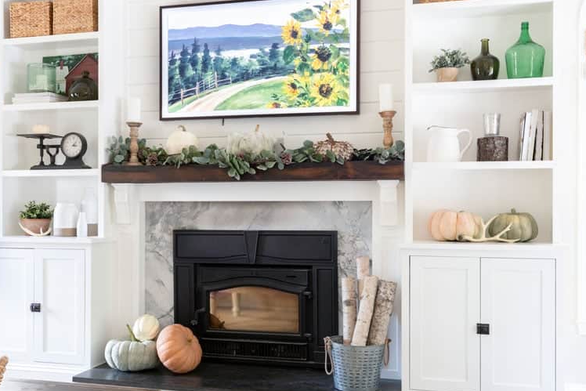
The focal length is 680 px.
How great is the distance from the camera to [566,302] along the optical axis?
3.79 meters

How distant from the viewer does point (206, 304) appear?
4159 mm

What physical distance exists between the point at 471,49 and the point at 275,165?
1295 millimetres

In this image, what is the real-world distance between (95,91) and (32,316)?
147 cm

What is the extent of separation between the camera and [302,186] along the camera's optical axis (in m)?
4.00

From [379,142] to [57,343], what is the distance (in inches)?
90.3

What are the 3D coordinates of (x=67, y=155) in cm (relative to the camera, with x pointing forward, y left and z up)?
(432, 146, 26)

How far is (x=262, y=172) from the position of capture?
379cm

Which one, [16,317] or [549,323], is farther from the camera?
[16,317]

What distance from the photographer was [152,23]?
170 inches

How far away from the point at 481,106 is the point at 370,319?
137cm

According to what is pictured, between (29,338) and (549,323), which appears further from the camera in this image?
(29,338)

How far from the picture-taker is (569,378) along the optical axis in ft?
12.4

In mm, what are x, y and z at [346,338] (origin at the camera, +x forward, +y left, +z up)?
(3639, -288, -769)

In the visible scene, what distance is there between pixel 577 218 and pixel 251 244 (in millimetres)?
1845

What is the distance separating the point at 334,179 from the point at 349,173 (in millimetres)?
90

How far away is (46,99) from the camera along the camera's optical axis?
14.0 feet

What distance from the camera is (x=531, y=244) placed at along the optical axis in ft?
11.3

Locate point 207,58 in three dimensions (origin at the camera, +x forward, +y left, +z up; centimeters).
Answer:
(415, 52, 84)

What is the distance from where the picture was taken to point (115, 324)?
4.28 meters
